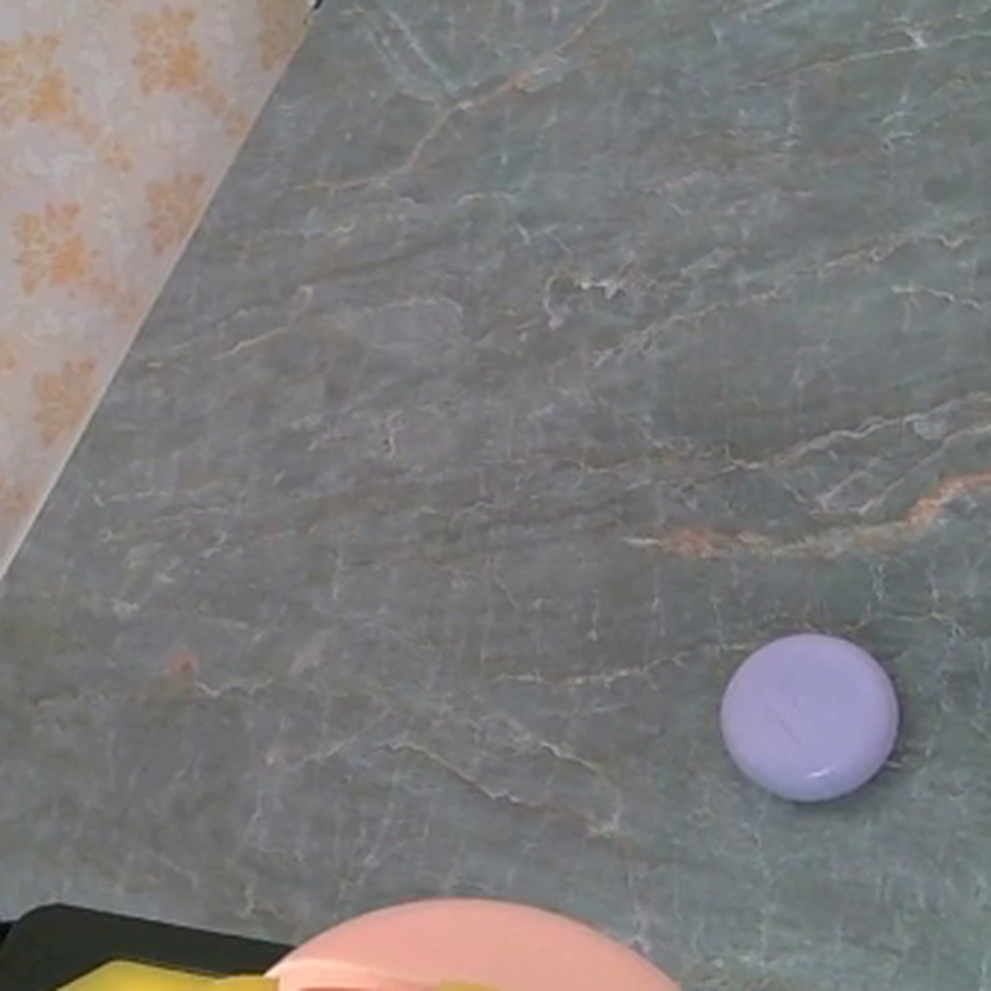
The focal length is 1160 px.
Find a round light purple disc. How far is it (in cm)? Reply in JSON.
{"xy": [806, 715], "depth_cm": 32.9}
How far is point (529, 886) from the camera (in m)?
0.382
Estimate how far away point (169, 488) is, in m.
0.585
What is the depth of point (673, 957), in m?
0.346
